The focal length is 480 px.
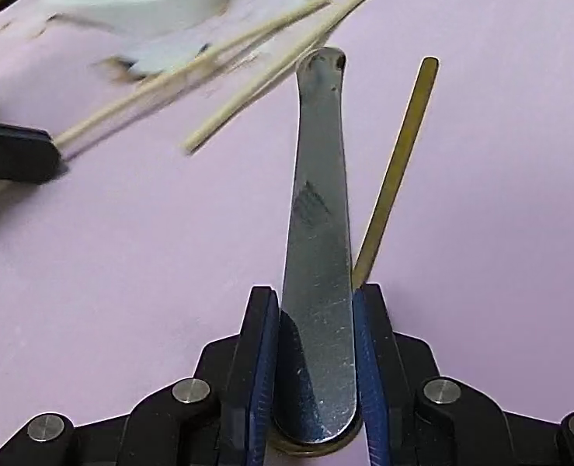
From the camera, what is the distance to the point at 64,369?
0.133 metres

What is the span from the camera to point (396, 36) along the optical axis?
0.630 ft

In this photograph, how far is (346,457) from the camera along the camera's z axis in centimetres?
10.6

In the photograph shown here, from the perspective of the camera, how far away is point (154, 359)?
0.131m

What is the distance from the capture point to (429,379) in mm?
86

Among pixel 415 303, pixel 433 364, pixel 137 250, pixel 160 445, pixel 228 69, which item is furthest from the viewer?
pixel 228 69

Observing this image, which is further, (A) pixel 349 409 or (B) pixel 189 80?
(B) pixel 189 80

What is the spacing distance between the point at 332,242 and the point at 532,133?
80 mm

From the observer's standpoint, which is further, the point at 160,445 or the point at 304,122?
the point at 304,122

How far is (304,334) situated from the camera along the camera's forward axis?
0.124 m

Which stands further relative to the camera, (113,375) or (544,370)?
(113,375)

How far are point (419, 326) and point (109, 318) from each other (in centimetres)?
9.2

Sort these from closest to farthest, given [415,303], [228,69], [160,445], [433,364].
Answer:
[160,445] < [433,364] < [415,303] < [228,69]

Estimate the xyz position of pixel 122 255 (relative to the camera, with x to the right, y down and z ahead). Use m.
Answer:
(-0.055, 0.008, 0.154)

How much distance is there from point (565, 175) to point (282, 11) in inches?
6.25

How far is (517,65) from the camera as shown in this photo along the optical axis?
166 millimetres

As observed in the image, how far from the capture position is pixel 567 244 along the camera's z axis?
122mm

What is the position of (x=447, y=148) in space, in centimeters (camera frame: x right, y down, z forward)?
(5.4, -2.7, 15.1)

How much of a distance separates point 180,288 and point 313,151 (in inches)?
2.48

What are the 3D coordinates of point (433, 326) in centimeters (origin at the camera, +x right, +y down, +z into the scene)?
(3.8, 2.5, 12.0)

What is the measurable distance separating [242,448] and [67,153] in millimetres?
160

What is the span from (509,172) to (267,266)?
0.082 metres

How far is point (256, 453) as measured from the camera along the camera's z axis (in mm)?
78
